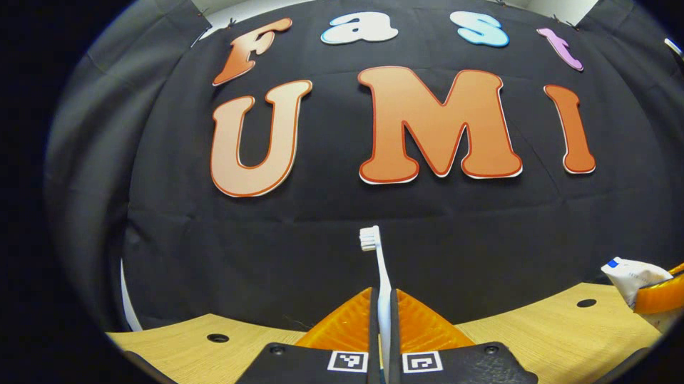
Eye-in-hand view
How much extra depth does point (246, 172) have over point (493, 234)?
Approximately 103 mm.
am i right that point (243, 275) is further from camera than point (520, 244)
Yes.
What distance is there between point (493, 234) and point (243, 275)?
Approximately 594 mm.
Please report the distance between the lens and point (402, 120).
Approximately 476 mm.
